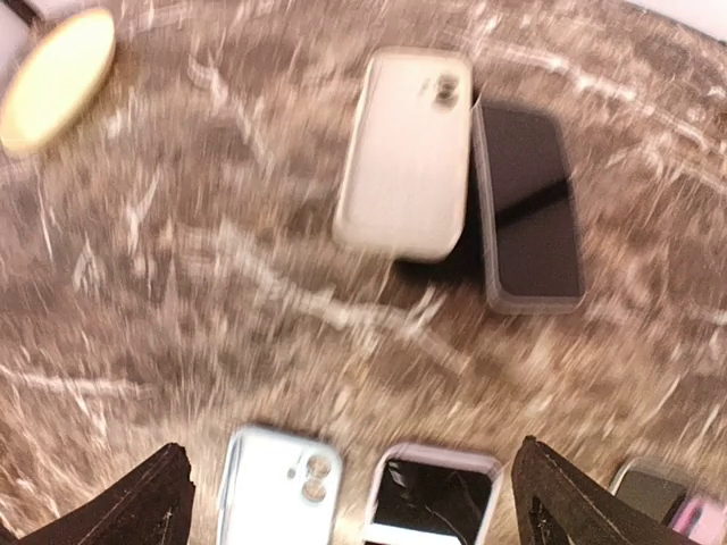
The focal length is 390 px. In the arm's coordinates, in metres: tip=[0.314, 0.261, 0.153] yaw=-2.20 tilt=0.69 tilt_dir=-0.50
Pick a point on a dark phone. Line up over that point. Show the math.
Dark phone: at (425, 499)
Going straight down, the gripper lands at: (381, 410)
Gap right in the picture ~ 0.027 m
Gap up in the picture ~ -0.056 m
Picture right, in the arm's axes = (cos(yaw), sin(yaw)) = (cos(-2.20), sin(-2.20)) = (-0.589, -0.808)
Picture up, in the arm's axes = (-sin(yaw), cos(yaw)) = (0.808, -0.589)
Move = gap right * picture right + gap up * picture up = 0.027 * (-0.589, -0.808) + (-0.056) * (0.808, -0.589) = (-0.061, 0.011) m
Goal = tip + move = (0.314, 0.261) + (-0.061, 0.011) = (0.253, 0.272) m
Length of the move = sqrt((-0.061)**2 + 0.011**2) = 0.062 m
Lined up before moving (within 0.02 m)? 0.062 >= 0.02, so no
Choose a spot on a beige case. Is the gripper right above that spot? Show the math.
Beige case: at (402, 201)
Going straight down, the gripper lands at: (381, 410)
Gap right in the picture ~ 0.018 m
Gap up in the picture ~ 0.127 m
Picture right, in the arm's axes = (cos(yaw), sin(yaw)) = (cos(-2.20), sin(-2.20)) = (-0.589, -0.808)
Picture up, in the arm's axes = (-sin(yaw), cos(yaw)) = (0.808, -0.589)
Move = gap right * picture right + gap up * picture up = 0.018 * (-0.589, -0.808) + 0.127 * (0.808, -0.589) = (0.092, -0.089) m
Goal = tip + move = (0.314, 0.261) + (0.092, -0.089) = (0.406, 0.172) m
Length of the move = sqrt(0.092**2 + (-0.089)**2) = 0.128 m
Lined up (within 0.02 m)? 0.128 >= 0.02, so no
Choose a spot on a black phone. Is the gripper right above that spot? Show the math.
Black phone: at (534, 269)
Going straight down, the gripper lands at: (381, 410)
Gap right in the picture ~ 0.098 m
Gap up in the picture ~ 0.083 m
Picture right, in the arm's axes = (cos(yaw), sin(yaw)) = (cos(-2.20), sin(-2.20)) = (-0.589, -0.808)
Picture up, in the arm's axes = (-sin(yaw), cos(yaw)) = (0.808, -0.589)
Move = gap right * picture right + gap up * picture up = 0.098 * (-0.589, -0.808) + 0.083 * (0.808, -0.589) = (0.009, -0.128) m
Goal = tip + move = (0.314, 0.261) + (0.009, -0.128) = (0.323, 0.133) m
Length of the move = sqrt(0.009**2 + (-0.128)**2) = 0.128 m
Lined up (within 0.02 m)? 0.128 >= 0.02, so no
